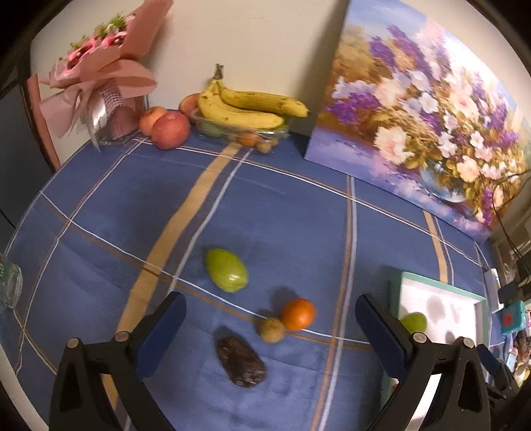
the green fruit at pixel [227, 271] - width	3 cm.
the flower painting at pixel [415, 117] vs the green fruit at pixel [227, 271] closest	The green fruit.
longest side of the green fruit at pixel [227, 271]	5 cm.
